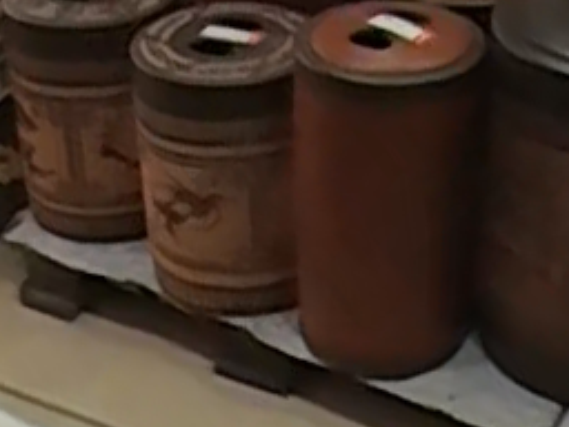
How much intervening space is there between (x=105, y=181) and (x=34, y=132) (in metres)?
0.150

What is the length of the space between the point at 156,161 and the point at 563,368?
676 mm

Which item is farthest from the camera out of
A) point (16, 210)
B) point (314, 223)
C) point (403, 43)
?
point (16, 210)

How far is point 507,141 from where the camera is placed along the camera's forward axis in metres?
1.684

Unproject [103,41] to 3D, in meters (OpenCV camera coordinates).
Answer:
(-0.302, -0.287, 2.138)

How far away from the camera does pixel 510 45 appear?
167.7cm

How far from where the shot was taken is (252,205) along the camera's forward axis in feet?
6.384

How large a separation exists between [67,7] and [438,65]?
0.648 m

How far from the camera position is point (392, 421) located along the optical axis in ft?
6.432

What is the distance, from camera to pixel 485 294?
179.3 cm

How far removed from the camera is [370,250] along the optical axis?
6.141 ft

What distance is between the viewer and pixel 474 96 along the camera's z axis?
1684mm

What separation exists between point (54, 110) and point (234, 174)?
0.400 meters

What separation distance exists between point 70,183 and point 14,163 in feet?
0.831

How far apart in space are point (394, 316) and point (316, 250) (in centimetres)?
15.3

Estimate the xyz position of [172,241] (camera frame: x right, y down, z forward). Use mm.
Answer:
(-178, 44, 2034)

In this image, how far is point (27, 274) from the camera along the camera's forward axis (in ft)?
7.635

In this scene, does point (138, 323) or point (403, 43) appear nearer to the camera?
point (403, 43)

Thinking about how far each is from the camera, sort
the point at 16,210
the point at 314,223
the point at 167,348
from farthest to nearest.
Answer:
the point at 16,210 > the point at 167,348 > the point at 314,223

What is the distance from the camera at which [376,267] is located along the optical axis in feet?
6.153

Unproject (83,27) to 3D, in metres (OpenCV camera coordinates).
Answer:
(-0.322, -0.297, 2.055)

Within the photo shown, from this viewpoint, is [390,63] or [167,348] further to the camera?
[167,348]

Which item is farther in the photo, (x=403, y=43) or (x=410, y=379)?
(x=410, y=379)
